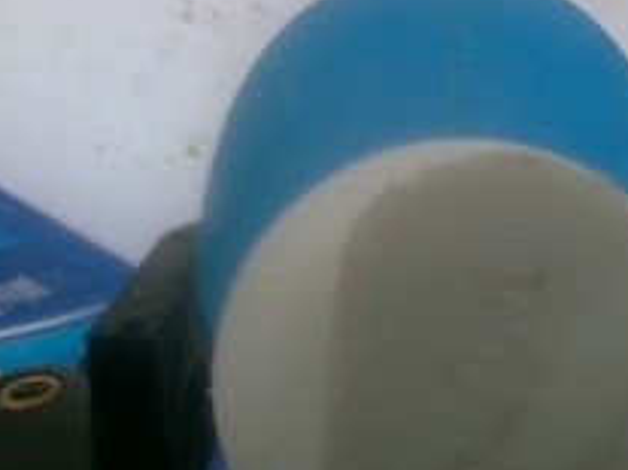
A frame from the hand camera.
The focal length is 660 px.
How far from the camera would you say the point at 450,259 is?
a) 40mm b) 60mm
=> b) 60mm
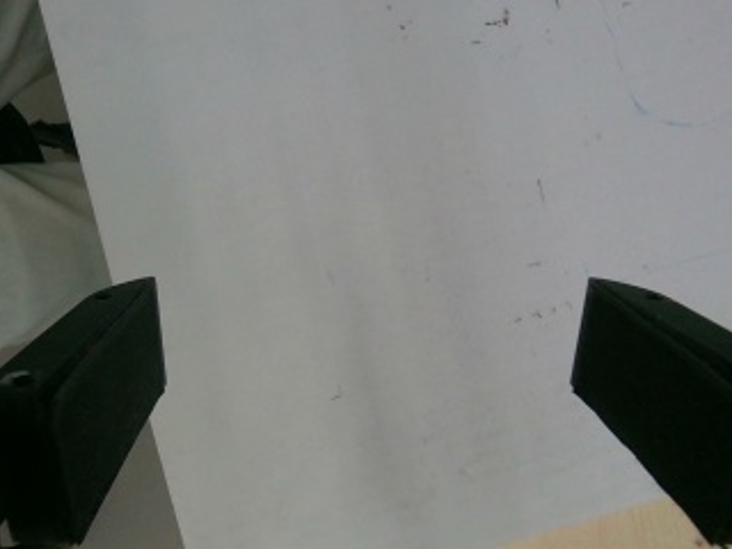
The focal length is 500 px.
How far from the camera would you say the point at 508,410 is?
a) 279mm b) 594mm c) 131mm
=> a) 279mm
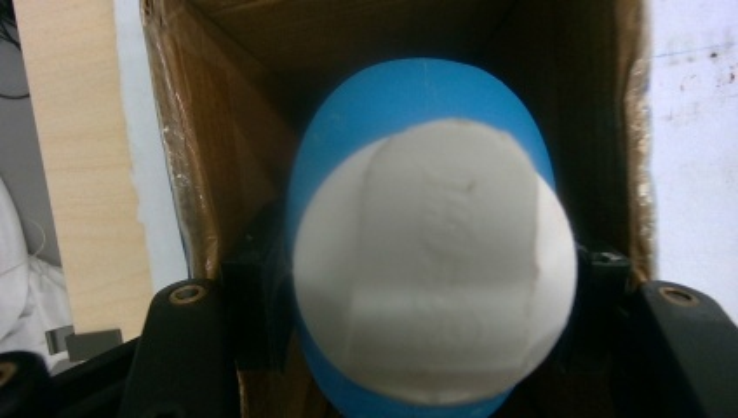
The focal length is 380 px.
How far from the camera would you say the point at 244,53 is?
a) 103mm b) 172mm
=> a) 103mm
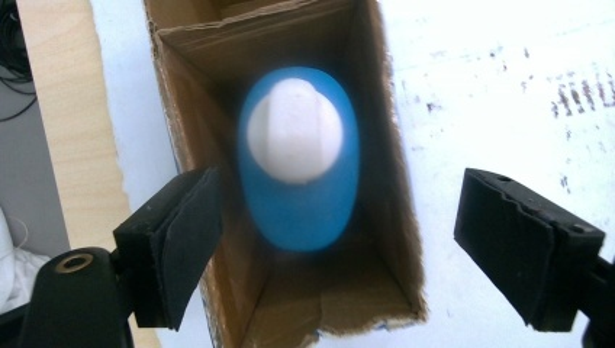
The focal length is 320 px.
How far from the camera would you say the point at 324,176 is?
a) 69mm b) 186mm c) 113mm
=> c) 113mm
